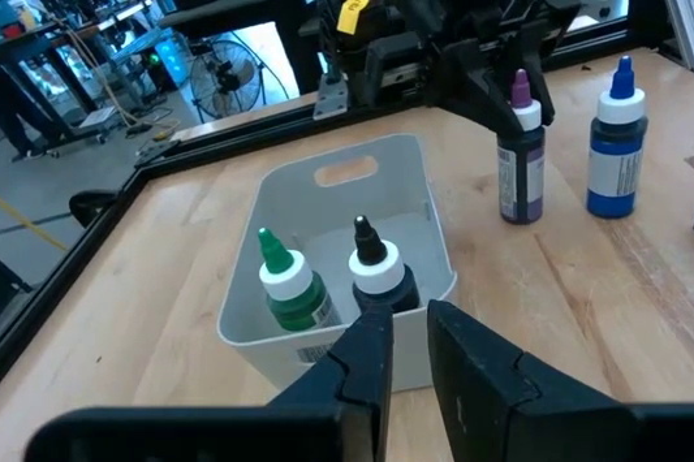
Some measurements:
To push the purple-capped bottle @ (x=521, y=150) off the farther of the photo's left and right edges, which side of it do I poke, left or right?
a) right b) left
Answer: a) right
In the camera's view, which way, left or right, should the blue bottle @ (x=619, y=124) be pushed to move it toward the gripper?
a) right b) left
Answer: b) left
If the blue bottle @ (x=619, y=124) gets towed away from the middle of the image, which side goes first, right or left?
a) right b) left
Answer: a) right
